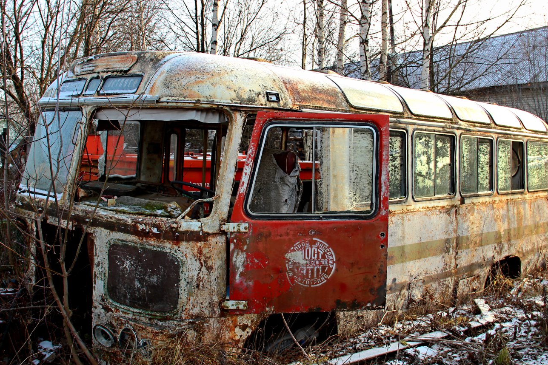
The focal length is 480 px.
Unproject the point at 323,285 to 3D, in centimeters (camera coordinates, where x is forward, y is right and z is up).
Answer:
(385, 39, -83)

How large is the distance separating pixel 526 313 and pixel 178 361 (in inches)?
160

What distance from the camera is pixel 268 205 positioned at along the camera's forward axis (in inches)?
163

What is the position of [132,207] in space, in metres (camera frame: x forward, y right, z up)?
(3.92, -1.14, -0.21)

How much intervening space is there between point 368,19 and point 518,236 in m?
5.49

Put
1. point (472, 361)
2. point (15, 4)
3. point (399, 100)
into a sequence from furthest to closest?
point (15, 4), point (399, 100), point (472, 361)

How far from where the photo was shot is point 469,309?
18.6ft

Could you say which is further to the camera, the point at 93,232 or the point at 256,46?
the point at 256,46

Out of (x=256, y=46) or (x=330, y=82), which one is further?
(x=256, y=46)

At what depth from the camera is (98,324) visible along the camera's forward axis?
387cm

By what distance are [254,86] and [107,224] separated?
5.28ft

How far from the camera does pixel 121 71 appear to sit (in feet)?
13.5

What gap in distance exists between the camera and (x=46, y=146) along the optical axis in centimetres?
457

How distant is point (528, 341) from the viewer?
4.86 m

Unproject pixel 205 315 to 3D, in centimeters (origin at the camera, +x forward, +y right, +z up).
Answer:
(366, -52, -100)

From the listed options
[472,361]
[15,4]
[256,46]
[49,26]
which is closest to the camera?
[472,361]

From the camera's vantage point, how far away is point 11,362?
408cm

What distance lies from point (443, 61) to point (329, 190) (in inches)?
413

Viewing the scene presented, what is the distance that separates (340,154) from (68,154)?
7.94 feet

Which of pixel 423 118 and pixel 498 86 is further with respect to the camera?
pixel 498 86

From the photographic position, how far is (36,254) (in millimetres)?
4529

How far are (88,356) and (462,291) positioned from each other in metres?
4.41

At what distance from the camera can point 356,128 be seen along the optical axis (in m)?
3.96
